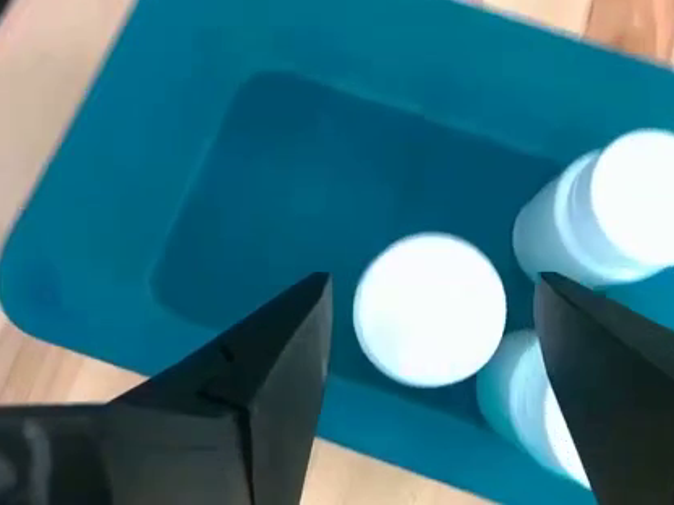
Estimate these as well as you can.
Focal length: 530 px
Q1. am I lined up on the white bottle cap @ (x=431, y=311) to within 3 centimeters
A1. Yes

